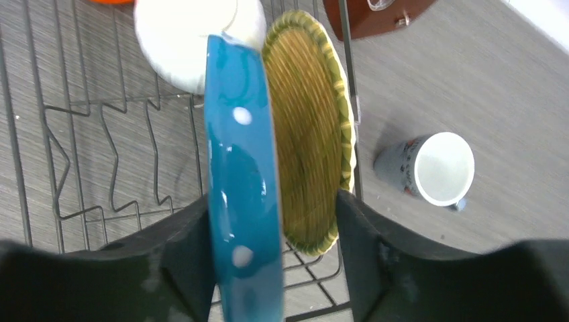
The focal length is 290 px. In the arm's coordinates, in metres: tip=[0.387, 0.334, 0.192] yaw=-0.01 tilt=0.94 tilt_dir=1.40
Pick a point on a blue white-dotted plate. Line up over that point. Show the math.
Blue white-dotted plate: pixel (241, 201)
Where the gripper would land: (248, 183)
Error right in the picture ≈ -0.023 m
Error up in the picture ≈ 0.001 m
Picture right, in the arm's axes = (cos(yaw), sin(yaw)) = (cos(-0.01), sin(-0.01)) = (1.000, -0.010)
Picture up, in the arm's axes = (-sin(yaw), cos(yaw)) = (0.010, 1.000)
Move = error right * picture right + error up * picture up = -0.023 * (1.000, -0.010) + 0.001 * (0.010, 1.000) = (-0.023, 0.001) m
Target = tip + move = (0.387, 0.334) + (-0.023, 0.001) = (0.364, 0.335) m
Distance to move = sqrt((-0.023)^2 + 0.001^2) = 0.023 m
Lined up to begin with (within 0.02 m)? 0.023 >= 0.02, so no
